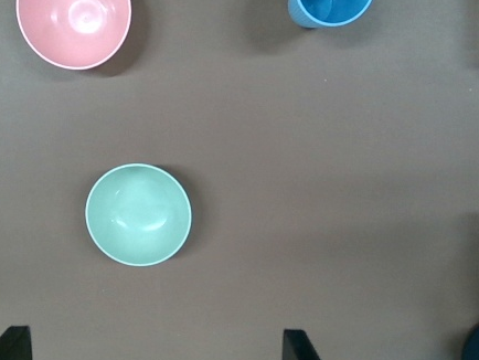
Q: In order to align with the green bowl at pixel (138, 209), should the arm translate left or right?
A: left
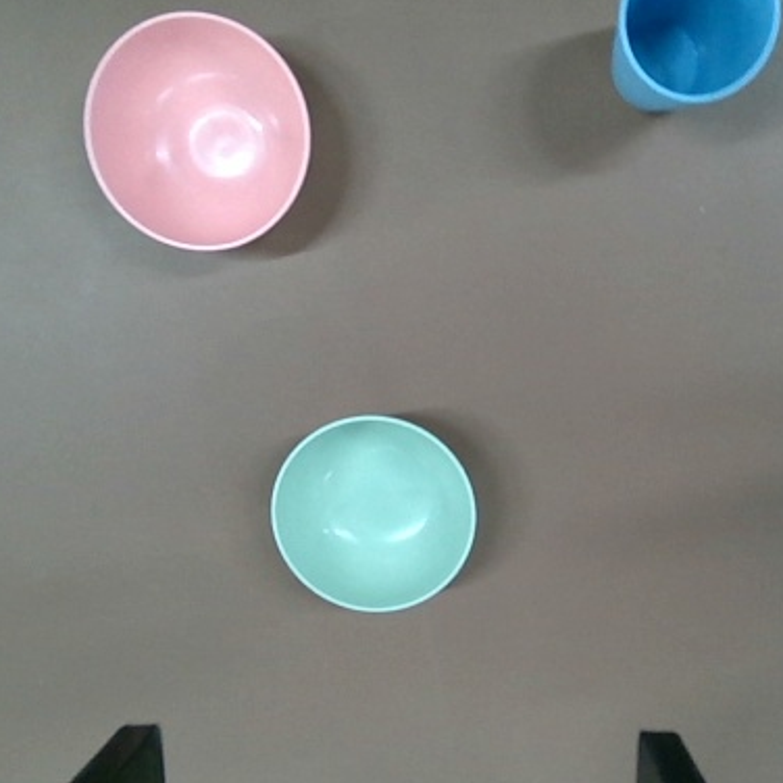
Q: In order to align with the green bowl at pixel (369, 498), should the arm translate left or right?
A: left
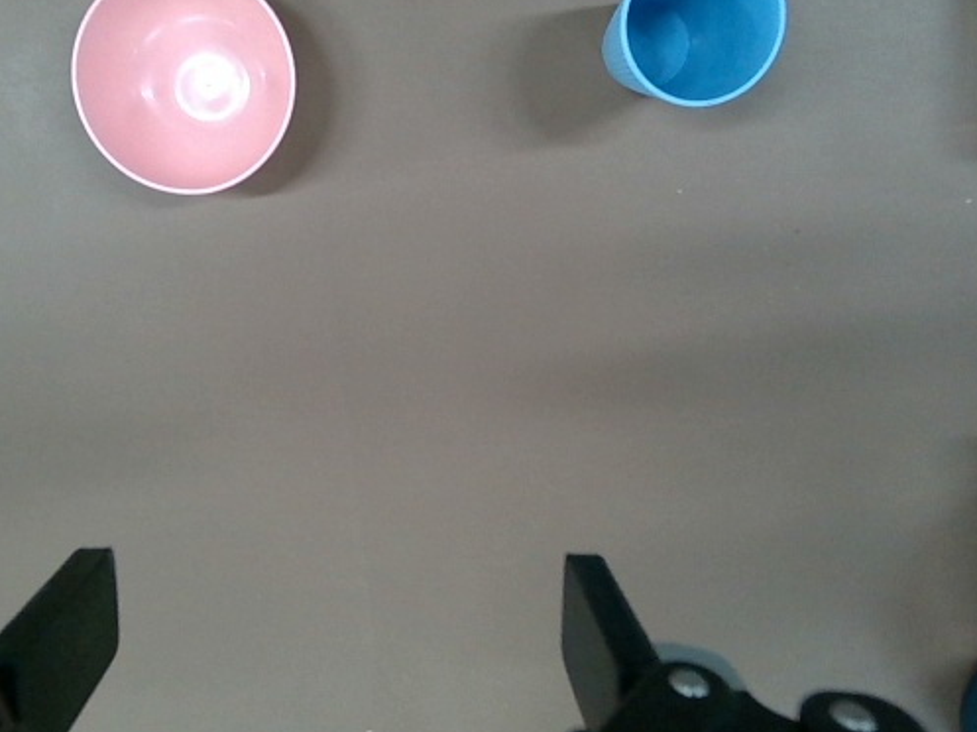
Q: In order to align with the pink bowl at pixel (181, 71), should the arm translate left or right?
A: left
